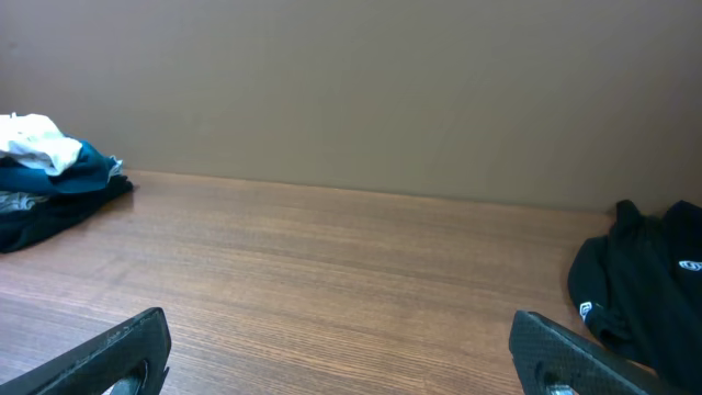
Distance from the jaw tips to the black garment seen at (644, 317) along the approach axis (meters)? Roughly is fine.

0.19m ahead.

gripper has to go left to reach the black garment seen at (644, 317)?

no

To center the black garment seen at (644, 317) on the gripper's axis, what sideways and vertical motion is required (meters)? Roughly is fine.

Move 0.28m to the right and 0.17m down.

